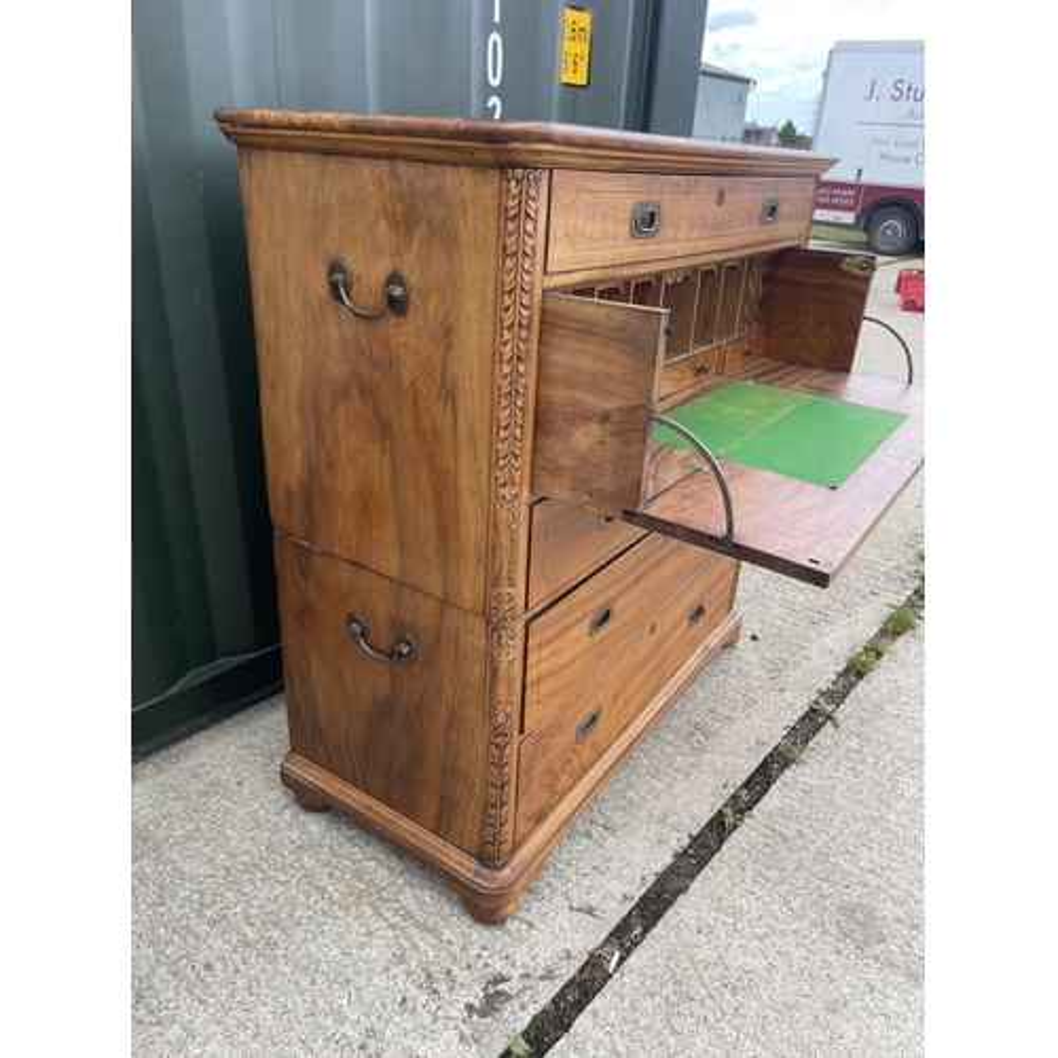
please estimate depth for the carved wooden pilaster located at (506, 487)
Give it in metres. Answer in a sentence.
The carved wooden pilaster located at (506, 487) appears at a camera distance of 1.630 metres.
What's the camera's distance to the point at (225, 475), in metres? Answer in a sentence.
Measured from the camera, the point at (225, 475) is 2.222 metres away.
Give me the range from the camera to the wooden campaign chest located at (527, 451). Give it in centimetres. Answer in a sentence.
Relative to the camera, the wooden campaign chest located at (527, 451) sits at a depth of 162.3 centimetres.
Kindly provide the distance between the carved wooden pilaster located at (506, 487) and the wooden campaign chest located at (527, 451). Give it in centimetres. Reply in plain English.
Straight-line distance, the carved wooden pilaster located at (506, 487) to the wooden campaign chest located at (527, 451): 5.7 centimetres.
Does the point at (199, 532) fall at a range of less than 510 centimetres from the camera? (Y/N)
Y.
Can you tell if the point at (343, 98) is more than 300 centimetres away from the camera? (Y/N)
N.
